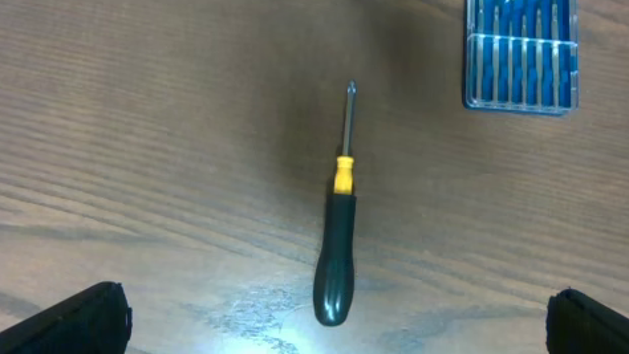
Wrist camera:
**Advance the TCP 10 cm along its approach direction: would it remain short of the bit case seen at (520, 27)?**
Yep.

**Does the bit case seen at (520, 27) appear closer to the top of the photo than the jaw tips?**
Yep.

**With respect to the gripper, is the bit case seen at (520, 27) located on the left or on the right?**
Right.

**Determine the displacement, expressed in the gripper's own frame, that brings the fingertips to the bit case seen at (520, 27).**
12.1 cm right / 2.5 cm up / 22.5 cm forward.

